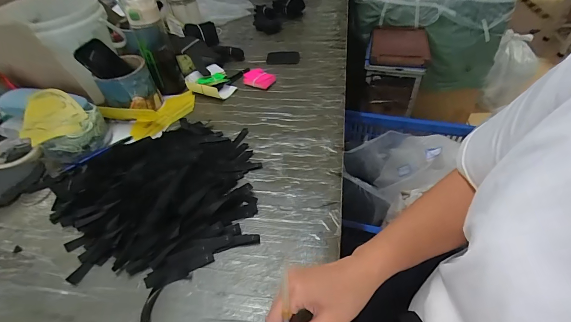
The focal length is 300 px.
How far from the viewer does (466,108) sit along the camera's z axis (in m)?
1.648

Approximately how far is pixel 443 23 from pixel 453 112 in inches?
18.63

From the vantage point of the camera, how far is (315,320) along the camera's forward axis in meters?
0.297

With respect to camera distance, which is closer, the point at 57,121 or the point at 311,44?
the point at 57,121

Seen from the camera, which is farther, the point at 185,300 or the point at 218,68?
the point at 218,68

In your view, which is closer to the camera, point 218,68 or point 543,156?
point 543,156

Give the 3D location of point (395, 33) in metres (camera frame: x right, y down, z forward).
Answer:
(0.488, -0.567, 1.352)

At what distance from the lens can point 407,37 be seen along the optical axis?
1.355 m

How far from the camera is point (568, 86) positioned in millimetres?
215

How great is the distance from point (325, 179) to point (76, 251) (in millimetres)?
393

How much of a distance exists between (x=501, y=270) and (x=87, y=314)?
0.448m

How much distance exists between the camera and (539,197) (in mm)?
187

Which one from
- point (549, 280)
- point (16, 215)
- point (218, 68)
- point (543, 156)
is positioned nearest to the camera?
point (549, 280)

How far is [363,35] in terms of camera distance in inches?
60.20

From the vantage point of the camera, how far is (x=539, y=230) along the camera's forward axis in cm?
17.8

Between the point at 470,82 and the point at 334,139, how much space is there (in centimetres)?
131.6

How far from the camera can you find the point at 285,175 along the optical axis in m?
0.525

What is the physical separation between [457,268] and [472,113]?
5.902ft

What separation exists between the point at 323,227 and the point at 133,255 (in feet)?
0.892

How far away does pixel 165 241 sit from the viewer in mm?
434

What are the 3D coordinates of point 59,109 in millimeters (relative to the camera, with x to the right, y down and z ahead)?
(-414, -94, 557)

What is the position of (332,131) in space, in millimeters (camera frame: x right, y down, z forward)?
(92, -58, 597)

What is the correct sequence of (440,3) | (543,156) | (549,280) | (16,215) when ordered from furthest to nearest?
(440,3) > (16,215) > (543,156) > (549,280)
